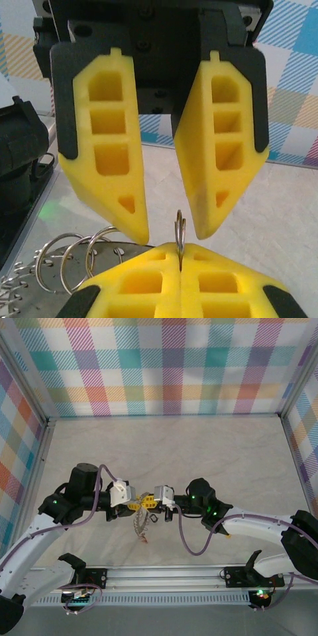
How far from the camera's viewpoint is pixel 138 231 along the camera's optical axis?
0.085 metres

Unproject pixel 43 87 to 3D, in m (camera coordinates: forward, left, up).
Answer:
(0.602, 0.259, 0.160)

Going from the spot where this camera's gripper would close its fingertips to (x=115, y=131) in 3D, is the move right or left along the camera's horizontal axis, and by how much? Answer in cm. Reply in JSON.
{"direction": "left", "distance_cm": 2.3}

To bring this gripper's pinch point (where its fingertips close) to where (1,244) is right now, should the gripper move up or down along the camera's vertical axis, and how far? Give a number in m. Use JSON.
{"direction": "down", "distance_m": 0.067}

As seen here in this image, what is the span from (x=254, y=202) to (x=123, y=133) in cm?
44.6

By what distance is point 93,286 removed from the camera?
2.52 inches

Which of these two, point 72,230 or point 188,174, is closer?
point 188,174

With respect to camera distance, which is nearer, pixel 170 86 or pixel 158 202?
pixel 170 86

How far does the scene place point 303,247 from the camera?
15.93 inches

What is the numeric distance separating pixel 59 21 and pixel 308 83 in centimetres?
66.4

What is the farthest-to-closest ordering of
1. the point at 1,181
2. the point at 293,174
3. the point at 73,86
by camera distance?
the point at 293,174
the point at 1,181
the point at 73,86

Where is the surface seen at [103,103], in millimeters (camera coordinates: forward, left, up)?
(86, 18, 18)

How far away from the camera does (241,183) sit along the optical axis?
91mm

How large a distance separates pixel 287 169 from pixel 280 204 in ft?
0.520

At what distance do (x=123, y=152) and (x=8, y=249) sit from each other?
0.998 ft

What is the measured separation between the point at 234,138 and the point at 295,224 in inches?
17.20

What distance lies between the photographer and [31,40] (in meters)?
0.548

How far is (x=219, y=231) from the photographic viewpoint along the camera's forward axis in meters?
0.404

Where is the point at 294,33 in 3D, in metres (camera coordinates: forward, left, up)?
(0.547, -0.296, 0.274)

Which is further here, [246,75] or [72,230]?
[72,230]

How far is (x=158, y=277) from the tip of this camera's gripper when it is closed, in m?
0.024

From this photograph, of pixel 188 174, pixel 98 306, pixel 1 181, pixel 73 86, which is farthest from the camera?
pixel 1 181

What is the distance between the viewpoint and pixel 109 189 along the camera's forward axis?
8.3 cm

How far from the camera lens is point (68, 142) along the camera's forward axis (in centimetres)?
8.2

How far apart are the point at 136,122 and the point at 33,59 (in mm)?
580

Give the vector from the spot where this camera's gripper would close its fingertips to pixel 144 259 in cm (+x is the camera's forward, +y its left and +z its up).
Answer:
(-1.4, 1.2, 0.5)

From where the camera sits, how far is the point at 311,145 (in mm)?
706
